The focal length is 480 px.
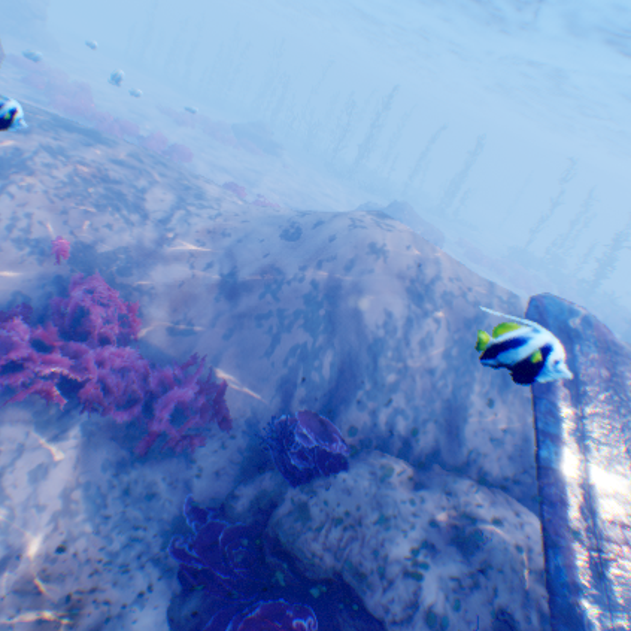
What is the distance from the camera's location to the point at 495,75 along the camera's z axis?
128 feet

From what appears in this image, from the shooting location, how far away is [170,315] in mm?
7929

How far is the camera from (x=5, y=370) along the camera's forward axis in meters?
6.28

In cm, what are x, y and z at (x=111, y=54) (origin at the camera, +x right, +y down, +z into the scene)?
(-2150, -2752, 4633)

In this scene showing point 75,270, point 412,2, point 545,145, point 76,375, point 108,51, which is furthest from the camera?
point 545,145

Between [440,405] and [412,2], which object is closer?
[440,405]

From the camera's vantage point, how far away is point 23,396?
6209mm

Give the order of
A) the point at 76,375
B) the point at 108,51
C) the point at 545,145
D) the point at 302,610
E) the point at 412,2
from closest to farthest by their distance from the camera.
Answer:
the point at 302,610 < the point at 76,375 < the point at 412,2 < the point at 108,51 < the point at 545,145

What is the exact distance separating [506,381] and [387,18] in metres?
37.7

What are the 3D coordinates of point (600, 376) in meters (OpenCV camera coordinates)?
(3.60, 0.72, 6.33)

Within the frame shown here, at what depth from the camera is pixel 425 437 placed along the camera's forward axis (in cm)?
780

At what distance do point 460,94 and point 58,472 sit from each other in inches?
2593

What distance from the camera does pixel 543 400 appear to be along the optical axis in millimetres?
5760

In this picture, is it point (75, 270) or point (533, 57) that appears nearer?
point (75, 270)

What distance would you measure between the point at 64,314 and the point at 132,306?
0.97 m

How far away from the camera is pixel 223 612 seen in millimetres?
5608

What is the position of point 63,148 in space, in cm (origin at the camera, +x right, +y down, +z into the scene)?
(-522, -348, 932)

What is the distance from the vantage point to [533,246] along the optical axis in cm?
5656

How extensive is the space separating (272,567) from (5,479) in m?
3.19

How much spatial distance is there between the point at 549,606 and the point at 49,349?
21.0 feet

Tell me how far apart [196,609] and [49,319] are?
4.10 meters

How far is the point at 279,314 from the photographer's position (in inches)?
316

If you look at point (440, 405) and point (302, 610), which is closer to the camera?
point (302, 610)
